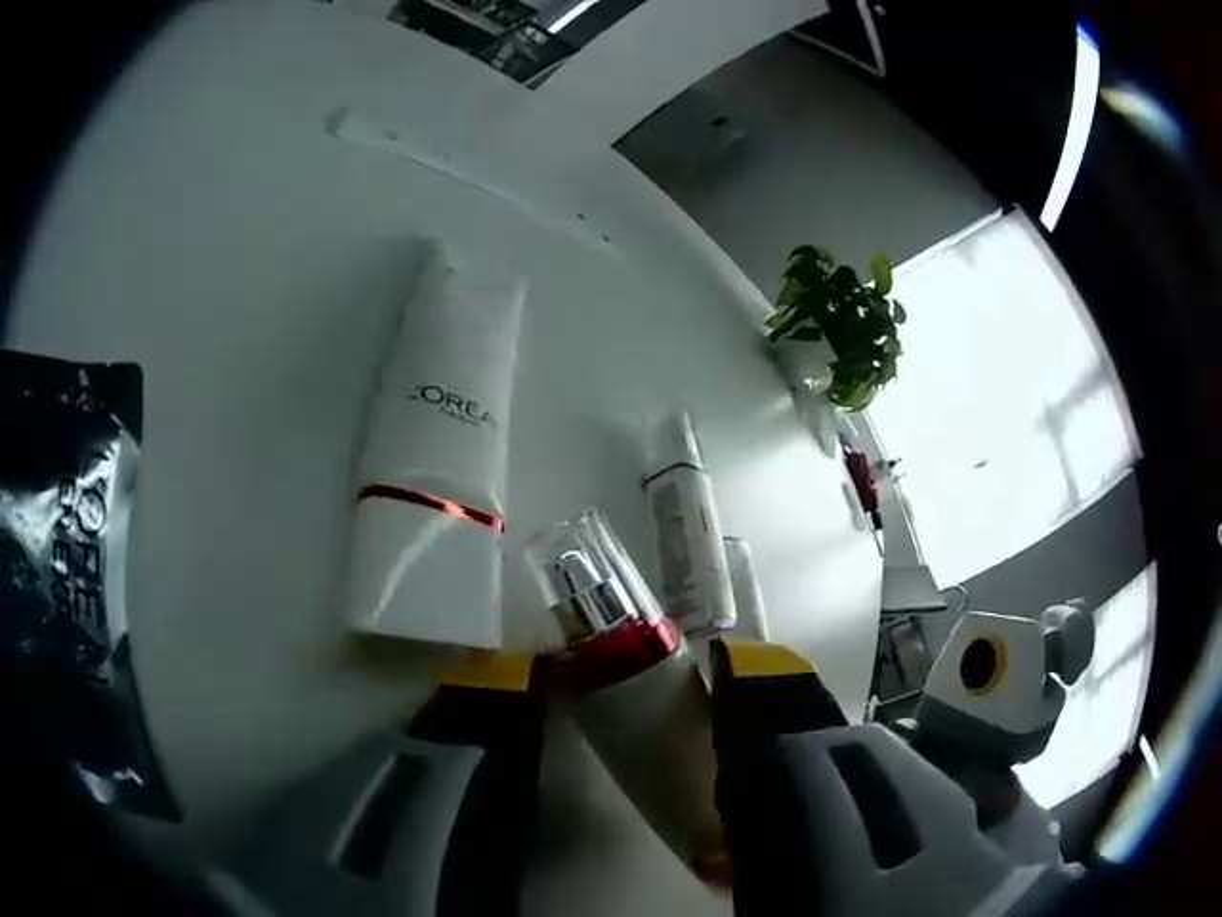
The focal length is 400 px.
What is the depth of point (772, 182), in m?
2.24
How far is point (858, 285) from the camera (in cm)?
68.1
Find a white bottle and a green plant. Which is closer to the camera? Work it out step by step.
White bottle: pixel (697, 597), depth ≈ 17.4 cm
Green plant: pixel (825, 304), depth ≈ 71.9 cm
Compare the depths: 17.4 < 71.9
Closer to the camera: white bottle
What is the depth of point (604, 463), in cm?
20.2
